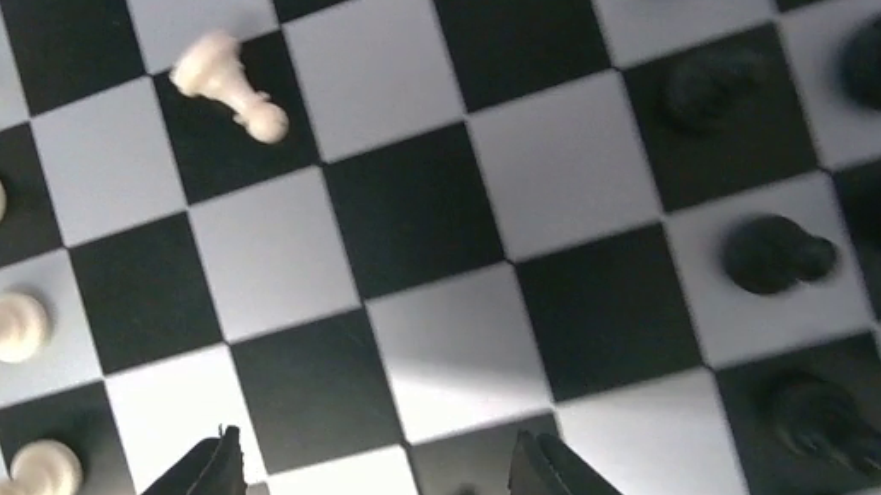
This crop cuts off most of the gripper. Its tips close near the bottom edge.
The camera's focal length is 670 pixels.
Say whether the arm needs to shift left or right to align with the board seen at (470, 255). For the board seen at (470, 255), it's right.
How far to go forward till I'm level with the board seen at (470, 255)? The board seen at (470, 255) is 53 mm ahead.
